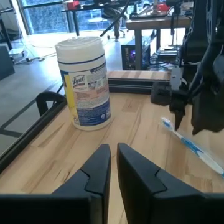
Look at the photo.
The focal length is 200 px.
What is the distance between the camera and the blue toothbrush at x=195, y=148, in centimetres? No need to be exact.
42 centimetres.

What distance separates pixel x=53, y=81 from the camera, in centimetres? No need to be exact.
299 centimetres.

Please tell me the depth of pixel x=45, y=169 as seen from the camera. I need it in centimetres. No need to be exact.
41 centimetres.

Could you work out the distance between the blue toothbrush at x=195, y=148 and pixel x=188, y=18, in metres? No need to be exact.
1.50 metres.

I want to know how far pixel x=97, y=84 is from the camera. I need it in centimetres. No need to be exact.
45 centimetres.

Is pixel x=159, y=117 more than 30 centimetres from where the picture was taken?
Yep.

